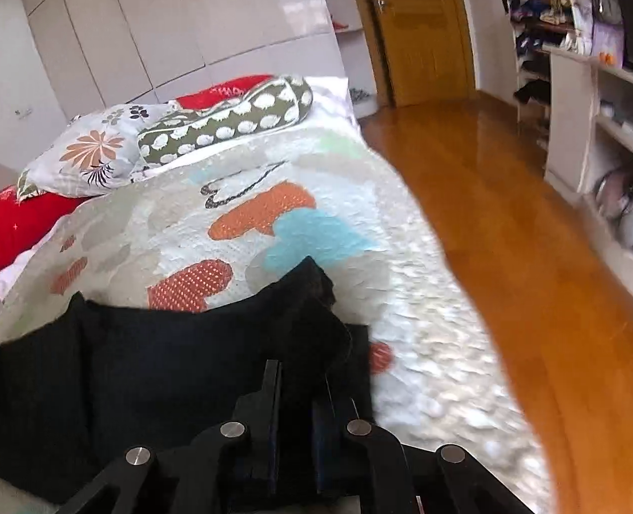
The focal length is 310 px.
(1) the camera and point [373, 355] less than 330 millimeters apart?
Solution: Yes.
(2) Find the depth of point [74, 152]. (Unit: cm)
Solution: 61.8 centimeters.
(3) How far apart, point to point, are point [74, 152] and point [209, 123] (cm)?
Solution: Around 41.6 centimeters.
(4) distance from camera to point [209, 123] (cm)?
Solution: Looks like 61.2 centimeters.
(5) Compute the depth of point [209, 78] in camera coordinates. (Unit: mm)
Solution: Approximately 1785 millimeters.
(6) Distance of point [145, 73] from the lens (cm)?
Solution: Approximately 169.3 centimeters.
